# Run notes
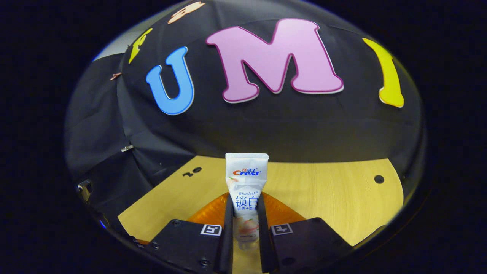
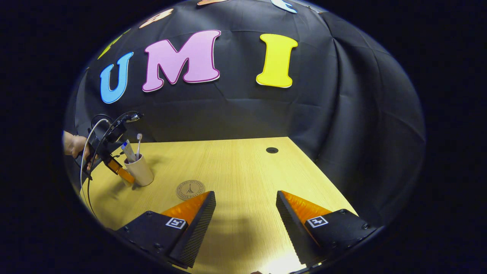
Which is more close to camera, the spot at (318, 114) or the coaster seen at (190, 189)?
coaster seen at (190, 189)
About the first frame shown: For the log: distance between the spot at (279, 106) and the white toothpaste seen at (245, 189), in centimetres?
44.0
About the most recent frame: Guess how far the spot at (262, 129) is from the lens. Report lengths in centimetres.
61.3
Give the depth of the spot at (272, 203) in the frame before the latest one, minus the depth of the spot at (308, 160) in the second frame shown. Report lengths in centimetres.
-33.2
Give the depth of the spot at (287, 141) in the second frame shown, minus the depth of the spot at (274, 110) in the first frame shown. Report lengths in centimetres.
11.4
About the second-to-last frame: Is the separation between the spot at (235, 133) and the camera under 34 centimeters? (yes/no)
no
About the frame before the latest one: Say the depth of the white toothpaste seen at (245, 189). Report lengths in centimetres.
12.1
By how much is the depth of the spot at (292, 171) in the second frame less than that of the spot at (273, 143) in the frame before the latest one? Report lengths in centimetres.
20.7
